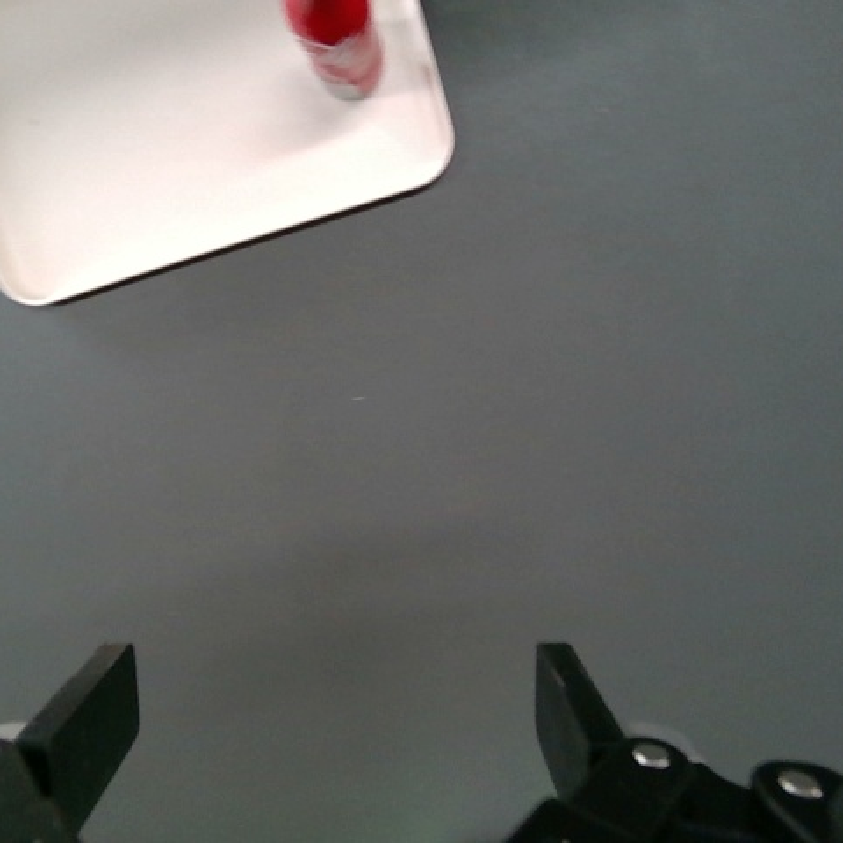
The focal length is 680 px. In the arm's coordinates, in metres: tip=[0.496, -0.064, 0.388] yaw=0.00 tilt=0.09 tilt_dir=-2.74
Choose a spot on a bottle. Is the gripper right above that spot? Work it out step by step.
Bottle: pixel (334, 30)
Going straight down, the gripper lands at: (402, 407)
Gap right in the image ≈ -0.032 m
Gap up in the image ≈ 0.242 m
Image right, in the arm's axes = (cos(yaw), sin(yaw)) = (cos(0.00), sin(0.00)) = (1.000, 0.000)
Image up, in the arm's axes = (-sin(yaw), cos(yaw)) = (0.000, 1.000)
Move = gap right × image right + gap up × image up = -0.032 × (1.000, 0.000) + 0.242 × (0.000, 1.000) = (-0.032, 0.242) m
New position = tip + move = (0.496, -0.064) + (-0.032, 0.242) = (0.464, 0.178) m
Length of the move = √((-0.032)² + 0.242²) = 0.244 m
Lined up (within 0.02 m)? 0.244 ≥ 0.02, so no
